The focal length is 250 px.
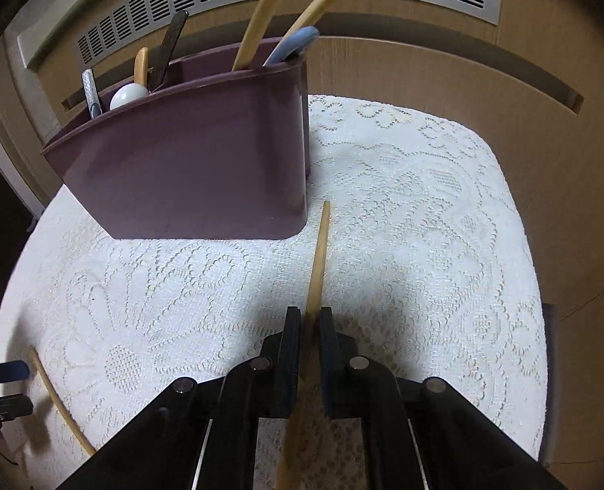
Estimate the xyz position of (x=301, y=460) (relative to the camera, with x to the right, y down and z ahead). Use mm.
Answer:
(-1, 102, 86)

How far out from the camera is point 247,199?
5.02 inches

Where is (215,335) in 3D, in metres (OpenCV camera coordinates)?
(-0.048, 0.050, 0.127)

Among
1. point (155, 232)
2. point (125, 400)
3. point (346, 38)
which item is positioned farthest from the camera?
point (346, 38)

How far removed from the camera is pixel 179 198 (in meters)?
0.129

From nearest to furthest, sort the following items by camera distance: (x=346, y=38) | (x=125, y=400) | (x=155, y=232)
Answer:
(x=125, y=400) < (x=155, y=232) < (x=346, y=38)

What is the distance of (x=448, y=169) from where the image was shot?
0.603ft

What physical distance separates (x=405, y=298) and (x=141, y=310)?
164 mm

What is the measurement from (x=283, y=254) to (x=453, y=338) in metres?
0.111

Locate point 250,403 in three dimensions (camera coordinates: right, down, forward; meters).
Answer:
(-0.015, 0.045, 0.061)

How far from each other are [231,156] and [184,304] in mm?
92

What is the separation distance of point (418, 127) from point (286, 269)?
19.7 cm

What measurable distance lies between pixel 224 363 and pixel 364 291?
8.5 centimetres

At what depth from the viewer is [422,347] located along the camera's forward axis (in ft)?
0.367

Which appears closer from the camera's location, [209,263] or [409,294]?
[409,294]

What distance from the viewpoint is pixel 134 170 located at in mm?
110

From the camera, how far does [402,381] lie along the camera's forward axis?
69 mm

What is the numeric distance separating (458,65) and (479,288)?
0.225 meters

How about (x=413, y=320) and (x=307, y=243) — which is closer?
(x=413, y=320)

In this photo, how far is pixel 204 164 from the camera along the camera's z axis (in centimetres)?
10.8

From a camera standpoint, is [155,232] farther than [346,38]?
No

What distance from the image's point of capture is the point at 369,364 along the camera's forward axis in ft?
0.253

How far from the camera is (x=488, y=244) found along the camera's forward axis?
0.140 meters
